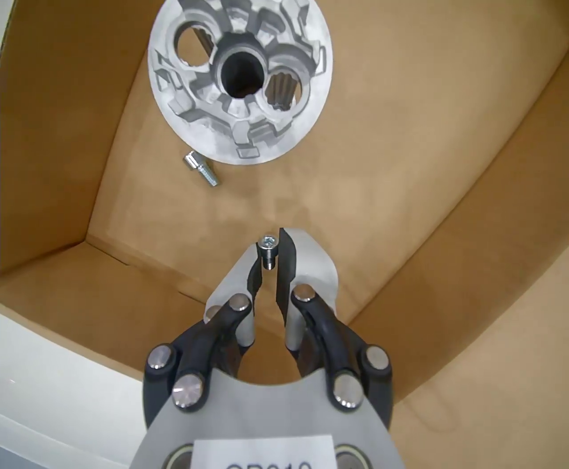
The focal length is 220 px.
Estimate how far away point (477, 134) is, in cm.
12.1
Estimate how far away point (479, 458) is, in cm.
11.0
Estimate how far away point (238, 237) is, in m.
0.148
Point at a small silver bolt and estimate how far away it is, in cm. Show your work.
Position in the image: (268, 250)
Edge pixels: (267, 234), (267, 270)
Span in the image = 270 - 234 = 36 px
Physical span ≈ 2.0 cm
Distance = focal length · physical span / span in the image = 220 · 2.0 / 36 = 12.2 cm
